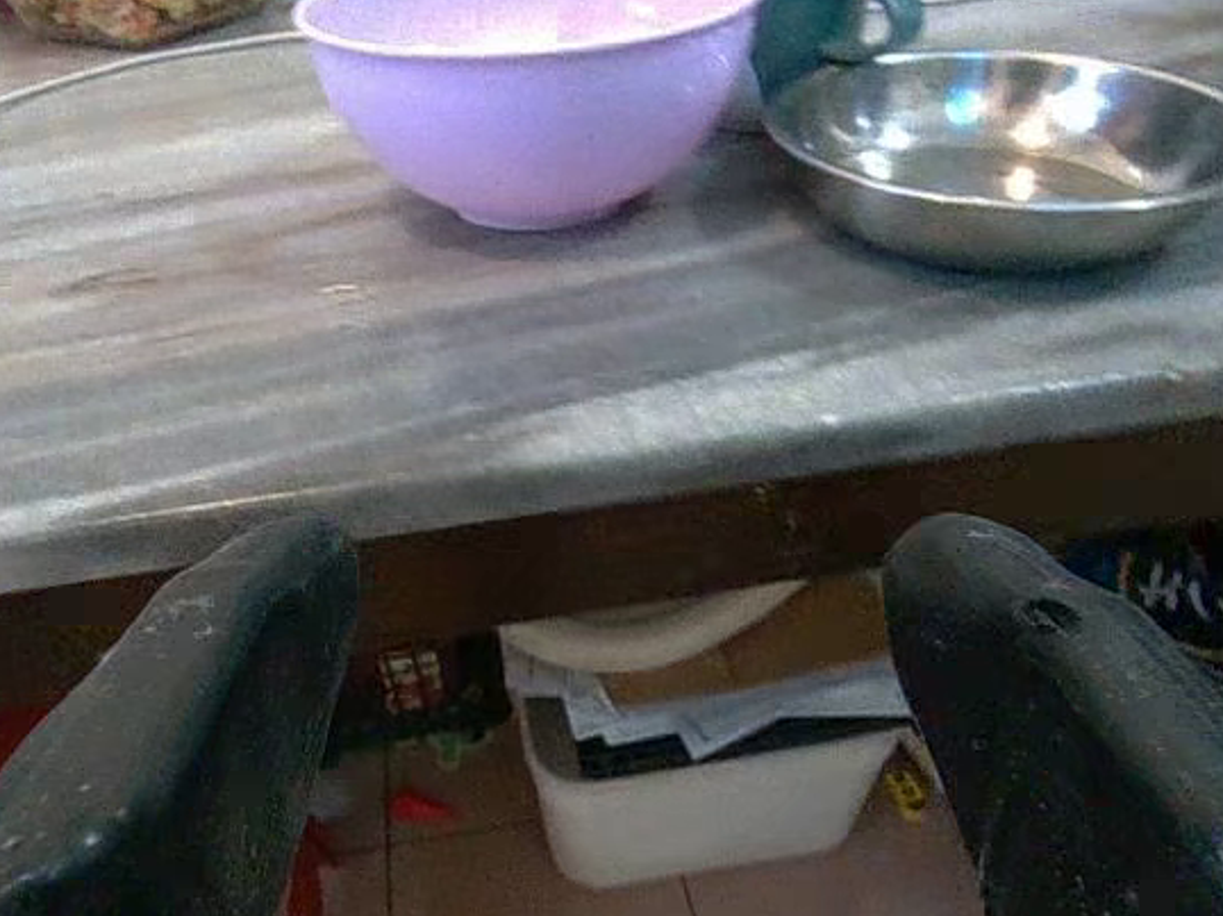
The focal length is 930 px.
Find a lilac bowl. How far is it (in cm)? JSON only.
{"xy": [530, 87], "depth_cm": 24.1}
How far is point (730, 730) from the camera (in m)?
0.676
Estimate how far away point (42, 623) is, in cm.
21.9
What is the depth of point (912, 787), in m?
0.882
